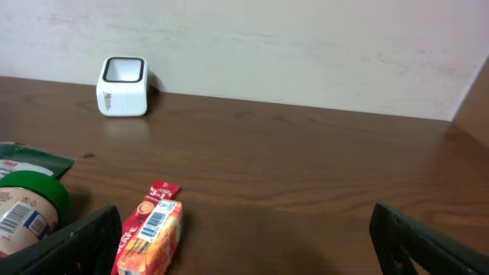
Q: Report the vector from the camera to the barcode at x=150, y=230 as three numbers in cm, with axes x forward, y right, z down.
A: (20.8, -7.8, 7.9)
Q: Please provide the camera-relative position of the small jar as an (x, y, z) triple in cm, using the convention x forward, y right, z down.
A: (22.3, -18.9, 5.5)
